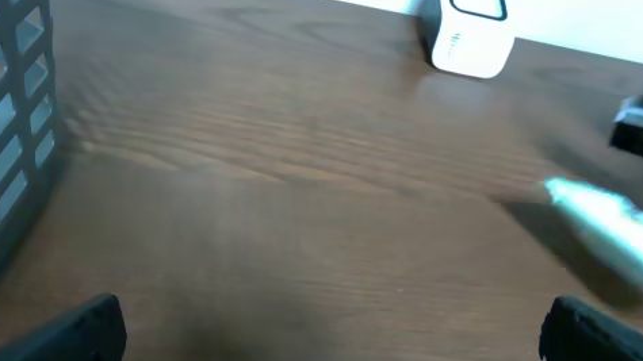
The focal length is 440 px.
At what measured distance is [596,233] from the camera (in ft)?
0.908

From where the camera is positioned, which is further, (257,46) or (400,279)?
(257,46)

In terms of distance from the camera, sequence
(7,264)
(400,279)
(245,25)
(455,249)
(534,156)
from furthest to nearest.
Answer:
(245,25) > (534,156) > (455,249) > (400,279) > (7,264)

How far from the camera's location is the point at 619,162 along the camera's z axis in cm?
44.8

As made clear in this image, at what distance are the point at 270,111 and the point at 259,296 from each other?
173 millimetres

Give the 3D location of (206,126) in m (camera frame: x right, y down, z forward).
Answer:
(-0.089, -0.042, 0.343)

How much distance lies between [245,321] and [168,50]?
271 millimetres

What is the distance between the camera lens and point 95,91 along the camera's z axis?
342 millimetres

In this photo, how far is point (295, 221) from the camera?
298 mm

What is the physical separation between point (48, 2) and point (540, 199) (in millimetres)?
374

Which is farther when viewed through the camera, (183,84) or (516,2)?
(516,2)

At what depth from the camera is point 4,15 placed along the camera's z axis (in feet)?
0.535

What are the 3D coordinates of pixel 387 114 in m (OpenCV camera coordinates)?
(0.063, -0.063, 0.411)

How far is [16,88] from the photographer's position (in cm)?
18.7

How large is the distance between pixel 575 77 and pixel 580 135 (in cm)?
14.8

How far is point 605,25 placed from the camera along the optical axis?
1.982 feet

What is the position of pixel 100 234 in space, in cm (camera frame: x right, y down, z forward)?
(-12.8, 3.1, 25.8)

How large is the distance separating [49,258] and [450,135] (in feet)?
1.082

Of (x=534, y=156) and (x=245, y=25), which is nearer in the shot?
(x=534, y=156)

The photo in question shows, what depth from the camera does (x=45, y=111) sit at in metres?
0.225

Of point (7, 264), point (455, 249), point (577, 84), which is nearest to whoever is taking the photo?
point (7, 264)

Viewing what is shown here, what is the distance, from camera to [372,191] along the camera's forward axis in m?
0.335

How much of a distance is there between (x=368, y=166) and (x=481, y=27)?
227 mm
